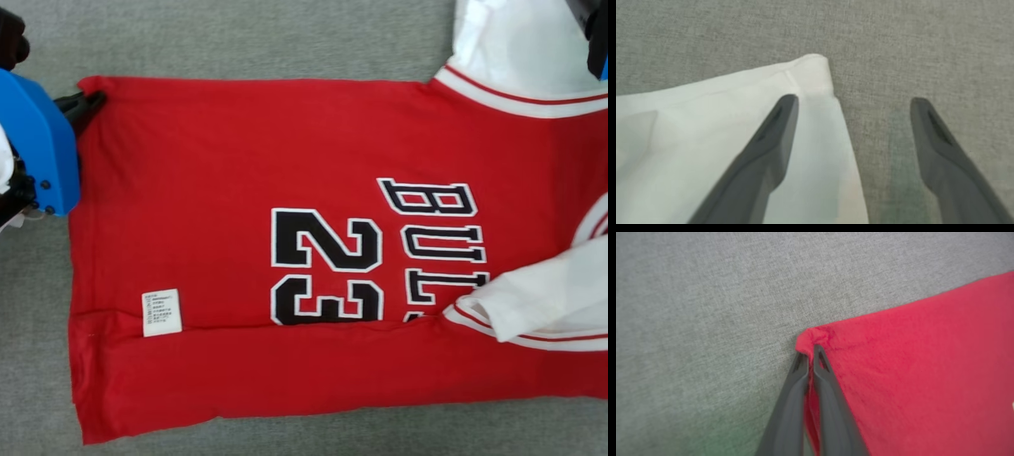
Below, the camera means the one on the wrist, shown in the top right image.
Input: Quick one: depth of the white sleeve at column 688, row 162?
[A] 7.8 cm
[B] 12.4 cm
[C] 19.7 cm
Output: [B]
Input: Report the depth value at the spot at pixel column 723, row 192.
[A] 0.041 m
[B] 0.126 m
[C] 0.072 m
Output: [C]
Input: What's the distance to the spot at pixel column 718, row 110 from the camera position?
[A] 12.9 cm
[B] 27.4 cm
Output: [A]
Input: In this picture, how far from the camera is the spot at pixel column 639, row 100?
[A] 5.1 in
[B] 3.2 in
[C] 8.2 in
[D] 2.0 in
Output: [A]
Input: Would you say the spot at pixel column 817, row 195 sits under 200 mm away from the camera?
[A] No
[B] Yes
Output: [B]
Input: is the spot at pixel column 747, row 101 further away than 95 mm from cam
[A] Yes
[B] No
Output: [A]
